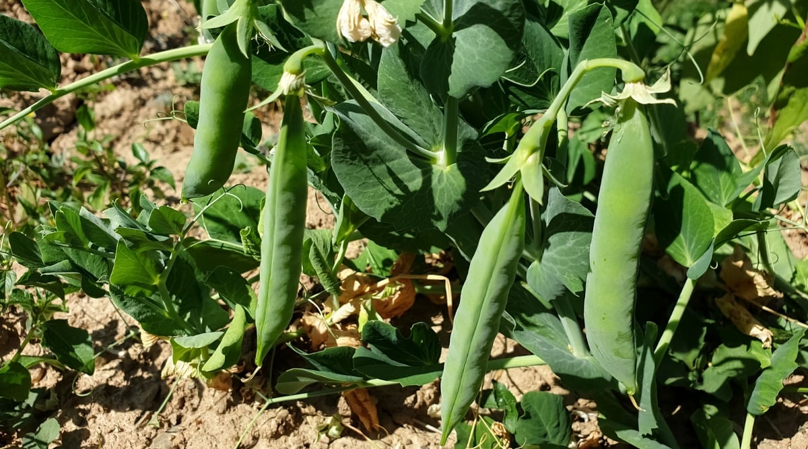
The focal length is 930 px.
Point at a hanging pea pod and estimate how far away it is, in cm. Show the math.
Location: (619, 245)
Edge pixels: (610, 373), (631, 99)
Apparent size = √((631 - 610)² + (373 - 99)²) = 275 px
Real size ≈ 7.3 cm
Distance from the camera = focal length × real size / apparent size = 930 × 7.3 / 275 = 24.7 cm
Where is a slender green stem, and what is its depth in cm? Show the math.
Location: (373, 112)
Edge pixels: (322, 55), (433, 161)
Apparent size = √((433 - 322)² + (161 - 55)²) = 153 px
Real size ≈ 4.3 cm
Distance from the camera = focal length × real size / apparent size = 930 × 4.3 / 153 = 26.1 cm
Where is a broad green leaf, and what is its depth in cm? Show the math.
Location: (402, 172)
Edge pixels: (334, 146), (475, 201)
Apparent size = √((475 - 334)² + (201 - 146)²) = 151 px
Real size ≈ 4.7 cm
Distance from the camera = focal length × real size / apparent size = 930 × 4.7 / 151 = 28.9 cm
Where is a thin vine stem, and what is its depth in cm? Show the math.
Location: (674, 320)
Edge pixels: (654, 366), (692, 279)
Apparent size = √((692 - 654)² + (366 - 279)²) = 95 px
Real size ≈ 3.3 cm
Distance from the camera = focal length × real size / apparent size = 930 × 3.3 / 95 = 32.3 cm
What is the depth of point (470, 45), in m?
0.26
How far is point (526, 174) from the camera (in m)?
0.23
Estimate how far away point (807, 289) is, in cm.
37.2
